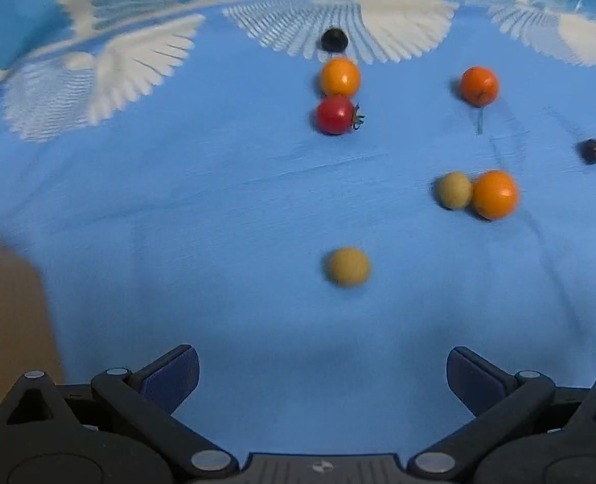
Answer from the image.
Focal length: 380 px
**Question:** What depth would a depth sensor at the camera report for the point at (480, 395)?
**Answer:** I'd say 100 millimetres.

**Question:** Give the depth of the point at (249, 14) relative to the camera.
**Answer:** Around 366 millimetres.

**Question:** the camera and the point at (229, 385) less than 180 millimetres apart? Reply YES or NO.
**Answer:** NO

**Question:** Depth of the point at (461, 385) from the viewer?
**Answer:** It's 114 millimetres away.

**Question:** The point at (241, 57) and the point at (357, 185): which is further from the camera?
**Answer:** The point at (241, 57).

